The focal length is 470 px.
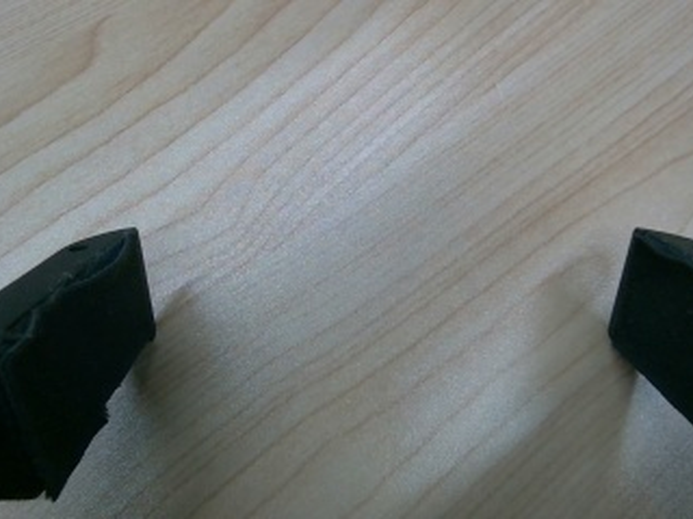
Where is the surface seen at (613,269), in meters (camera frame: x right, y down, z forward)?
(0.059, 0.002, 0.103)

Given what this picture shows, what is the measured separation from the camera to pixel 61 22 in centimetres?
12.8

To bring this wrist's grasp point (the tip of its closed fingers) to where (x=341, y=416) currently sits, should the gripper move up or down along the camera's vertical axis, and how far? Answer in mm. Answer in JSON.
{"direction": "down", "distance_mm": 35}

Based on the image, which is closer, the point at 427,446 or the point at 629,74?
the point at 427,446

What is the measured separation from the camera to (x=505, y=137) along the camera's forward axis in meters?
0.12

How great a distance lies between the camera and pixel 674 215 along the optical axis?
108 mm

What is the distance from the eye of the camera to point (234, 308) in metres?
0.10

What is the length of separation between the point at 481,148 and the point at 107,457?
10.5 centimetres

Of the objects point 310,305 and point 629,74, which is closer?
point 310,305

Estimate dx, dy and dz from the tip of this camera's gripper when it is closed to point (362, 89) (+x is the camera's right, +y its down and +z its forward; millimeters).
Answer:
(-1, -39, 13)

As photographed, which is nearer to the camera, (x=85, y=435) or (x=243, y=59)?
(x=85, y=435)

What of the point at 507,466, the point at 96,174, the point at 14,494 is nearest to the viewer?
the point at 14,494

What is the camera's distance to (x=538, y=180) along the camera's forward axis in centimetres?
11.1

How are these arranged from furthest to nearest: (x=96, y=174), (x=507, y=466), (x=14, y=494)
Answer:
(x=96, y=174), (x=507, y=466), (x=14, y=494)

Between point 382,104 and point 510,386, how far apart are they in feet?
0.24

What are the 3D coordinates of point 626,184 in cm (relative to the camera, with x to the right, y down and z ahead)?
(6.7, -1.8, 11.0)

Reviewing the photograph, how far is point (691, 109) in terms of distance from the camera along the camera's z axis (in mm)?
119

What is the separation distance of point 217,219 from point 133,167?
2.5 cm

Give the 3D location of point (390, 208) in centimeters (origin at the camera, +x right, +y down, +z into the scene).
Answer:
(1.0, -1.2, 10.8)

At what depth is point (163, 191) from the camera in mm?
109

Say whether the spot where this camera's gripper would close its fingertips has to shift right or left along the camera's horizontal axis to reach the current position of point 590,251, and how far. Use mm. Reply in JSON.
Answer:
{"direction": "right", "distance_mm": 49}

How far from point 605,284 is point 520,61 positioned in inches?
2.49

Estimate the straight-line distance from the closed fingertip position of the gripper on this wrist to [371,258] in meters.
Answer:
0.006

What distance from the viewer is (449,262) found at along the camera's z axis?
103mm

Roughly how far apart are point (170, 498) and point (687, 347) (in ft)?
0.30

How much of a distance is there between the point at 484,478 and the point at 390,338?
31 millimetres

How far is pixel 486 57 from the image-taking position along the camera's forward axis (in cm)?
12.5
